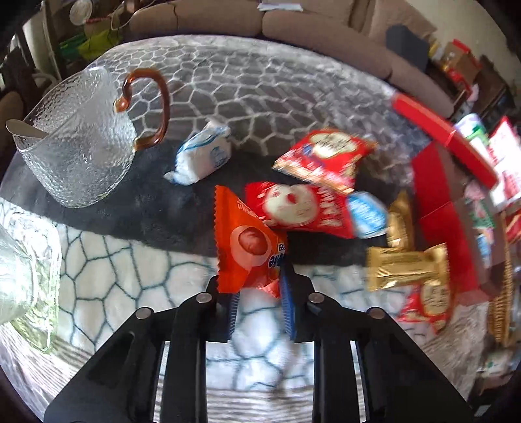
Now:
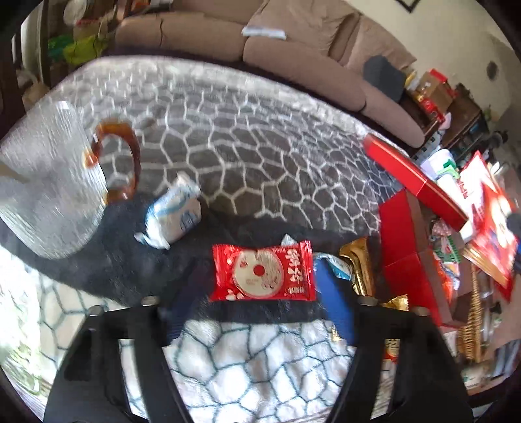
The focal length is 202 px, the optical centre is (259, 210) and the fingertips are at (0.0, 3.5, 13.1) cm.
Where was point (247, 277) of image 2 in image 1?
[279, 204]
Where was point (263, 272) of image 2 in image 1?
[295, 201]
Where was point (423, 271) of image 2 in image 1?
[459, 222]
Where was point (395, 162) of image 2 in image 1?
[424, 118]
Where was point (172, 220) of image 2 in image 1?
[202, 152]
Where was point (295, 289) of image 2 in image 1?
[330, 221]
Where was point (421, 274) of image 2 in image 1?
[457, 226]
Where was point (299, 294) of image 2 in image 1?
[335, 227]
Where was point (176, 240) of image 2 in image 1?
[206, 174]
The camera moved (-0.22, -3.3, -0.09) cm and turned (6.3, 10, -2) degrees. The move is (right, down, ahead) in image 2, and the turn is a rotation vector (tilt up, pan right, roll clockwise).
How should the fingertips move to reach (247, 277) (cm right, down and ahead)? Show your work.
In image 1: (279, 204)
Lens distortion: small
Without the rotation = (279, 204) rotated by (-6.3, -10, 2) degrees = (243, 226)
Parallax in y = 226 - 277 = -51 px
Pixels from centre = 226 - 210 = 16 px
Depth = (focal length · move down - pixels from centre · move ahead) / parallax = (202 · (-3.3) - 16 · (-0.09)) / (-51) = (-666.6 - (-1.44)) / (-51) = -665.16 / (-51) = 13.0 cm
Right of the camera ≈ -0.8 cm
Down from the camera ≈ 4.6 cm
Offset = (right, down, depth) - fingertips = (-0.8, 4.6, 13.0) - (0.0, 3.5, 13.1) = (-0.8, 1.1, -0.1) cm
Would the fingertips close on that exact spot? maybe
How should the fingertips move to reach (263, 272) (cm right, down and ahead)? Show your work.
In image 1: (295, 201)
Lens distortion: small
Without the rotation = (295, 201) rotated by (-6.3, -10, 2) degrees = (259, 224)
Parallax in y = 224 - 272 = -48 px
Pixels from centre = 224 - 210 = 14 px
Depth = (focal length · move down - pixels from centre · move ahead) / parallax = (202 · (-3.3) - 14 · (-0.09)) / (-48) = (-666.6 - (-1.26)) / (-48) = -665.34 / (-48) = 13.9 cm
Right of the camera = (x - centre x) · depth / focal length = (263 - 259) · 13.9 / 202 = 0.3 cm
Down from the camera = (y - centre y) · depth / focal length = (272 - 210) · 13.9 / 202 = 4.3 cm
Offset = (right, down, depth) - fingertips = (0.3, 4.3, 13.9) - (0.0, 3.5, 13.1) = (0.3, 0.8, 0.8) cm
Would the fingertips close on that exact spot? maybe
